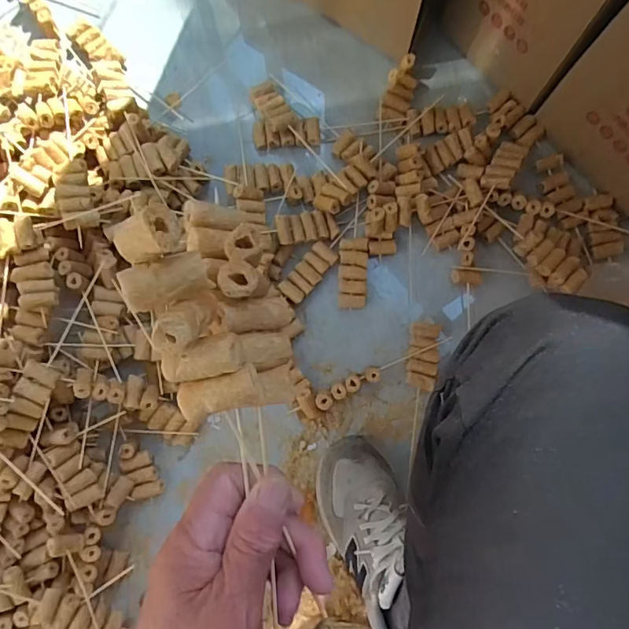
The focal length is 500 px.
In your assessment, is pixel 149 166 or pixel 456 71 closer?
pixel 149 166

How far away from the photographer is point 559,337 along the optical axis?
24.4 cm

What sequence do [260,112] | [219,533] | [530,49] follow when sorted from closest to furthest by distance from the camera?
[219,533], [530,49], [260,112]

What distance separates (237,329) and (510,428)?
143 mm

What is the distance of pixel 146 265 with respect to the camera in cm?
22.0

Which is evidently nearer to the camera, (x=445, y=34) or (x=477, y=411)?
(x=477, y=411)

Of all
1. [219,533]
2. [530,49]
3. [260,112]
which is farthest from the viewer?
[260,112]

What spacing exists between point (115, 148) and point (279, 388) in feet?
1.758

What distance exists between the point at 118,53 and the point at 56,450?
0.556 m

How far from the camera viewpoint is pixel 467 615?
233 mm

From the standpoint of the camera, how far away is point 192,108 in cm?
71.2

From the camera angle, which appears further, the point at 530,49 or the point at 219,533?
the point at 530,49

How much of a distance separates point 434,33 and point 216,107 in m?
0.333

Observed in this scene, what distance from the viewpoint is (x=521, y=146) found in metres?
0.674

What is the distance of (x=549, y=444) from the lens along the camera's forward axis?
0.229m

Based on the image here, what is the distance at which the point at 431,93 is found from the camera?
27.97 inches

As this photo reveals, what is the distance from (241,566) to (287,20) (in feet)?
2.429

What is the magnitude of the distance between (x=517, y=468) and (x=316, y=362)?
1.454ft

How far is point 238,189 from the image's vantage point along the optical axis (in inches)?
25.35

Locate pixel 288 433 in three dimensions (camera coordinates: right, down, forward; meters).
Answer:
(-0.033, 0.155, 0.645)

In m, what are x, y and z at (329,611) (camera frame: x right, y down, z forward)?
(0.018, 0.367, 0.613)

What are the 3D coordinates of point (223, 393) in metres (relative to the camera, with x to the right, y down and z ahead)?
(-0.042, 0.037, 0.231)

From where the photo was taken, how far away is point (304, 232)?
0.653 metres
